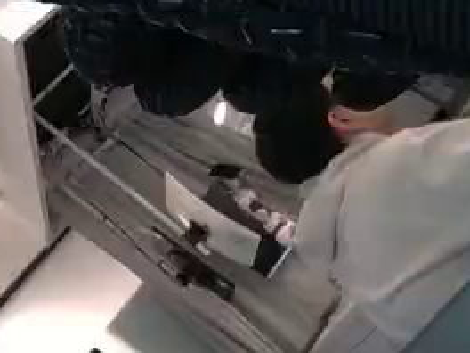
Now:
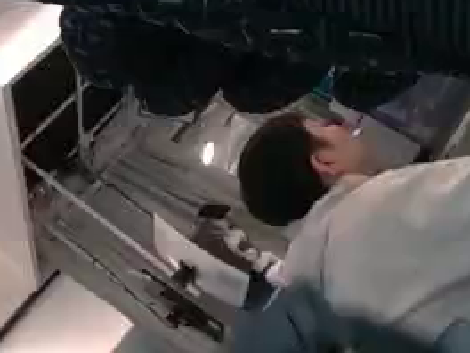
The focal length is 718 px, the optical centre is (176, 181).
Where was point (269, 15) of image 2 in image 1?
on the gripper
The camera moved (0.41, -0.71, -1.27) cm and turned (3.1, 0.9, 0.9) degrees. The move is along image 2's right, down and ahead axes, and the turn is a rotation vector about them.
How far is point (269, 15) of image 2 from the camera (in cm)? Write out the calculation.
Same point in image 1: it moves with the camera, so can't triangulate
Depth ≈ 8.1 cm
